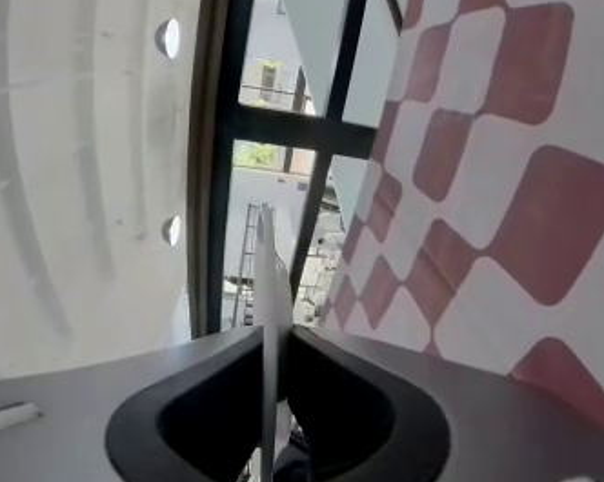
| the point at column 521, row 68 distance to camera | 0.138 m. |
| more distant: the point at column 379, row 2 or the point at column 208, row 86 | The point at column 379, row 2. |
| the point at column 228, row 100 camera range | 0.388 m. |
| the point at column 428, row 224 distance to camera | 0.253 m. |
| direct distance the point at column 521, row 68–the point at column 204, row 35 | 0.400 m. |
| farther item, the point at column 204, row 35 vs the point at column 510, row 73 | The point at column 204, row 35. |
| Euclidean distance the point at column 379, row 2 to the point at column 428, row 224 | 1.856 m. |
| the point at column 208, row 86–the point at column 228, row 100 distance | 0.039 m. |
